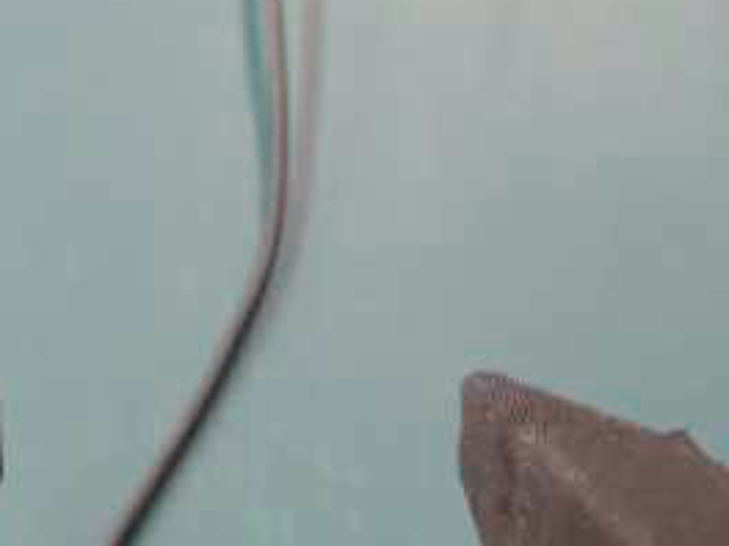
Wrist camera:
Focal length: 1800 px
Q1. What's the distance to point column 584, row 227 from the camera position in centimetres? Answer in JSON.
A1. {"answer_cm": 39.0}

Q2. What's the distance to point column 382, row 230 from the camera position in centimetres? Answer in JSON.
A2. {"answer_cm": 38.2}

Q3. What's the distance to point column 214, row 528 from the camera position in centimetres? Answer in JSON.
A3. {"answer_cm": 32.9}

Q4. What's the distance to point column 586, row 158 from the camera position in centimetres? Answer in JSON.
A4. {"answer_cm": 40.4}

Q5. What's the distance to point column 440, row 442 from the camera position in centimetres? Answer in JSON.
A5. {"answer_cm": 34.7}

